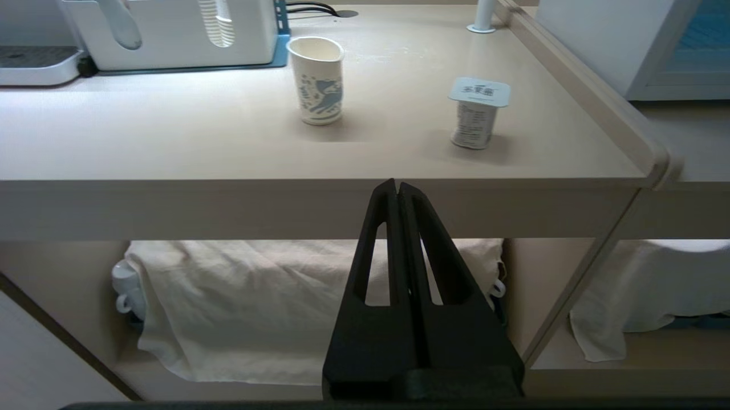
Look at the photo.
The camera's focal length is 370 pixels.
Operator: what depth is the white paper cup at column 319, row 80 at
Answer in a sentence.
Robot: The distance from the camera to the white paper cup at column 319, row 80 is 16.6 in.
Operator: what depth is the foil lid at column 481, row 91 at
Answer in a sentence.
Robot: The distance from the camera to the foil lid at column 481, row 91 is 15.8 in.
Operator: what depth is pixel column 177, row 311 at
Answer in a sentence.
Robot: The distance from the camera to pixel column 177, row 311 is 28.7 in.
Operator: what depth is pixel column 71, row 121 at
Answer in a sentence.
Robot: The distance from the camera to pixel column 71, row 121 is 18.9 in.
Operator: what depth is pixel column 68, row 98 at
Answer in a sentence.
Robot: The distance from the camera to pixel column 68, row 98 is 20.8 in.
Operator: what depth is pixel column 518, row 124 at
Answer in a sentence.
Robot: The distance from the camera to pixel column 518, row 124 is 18.5 in.
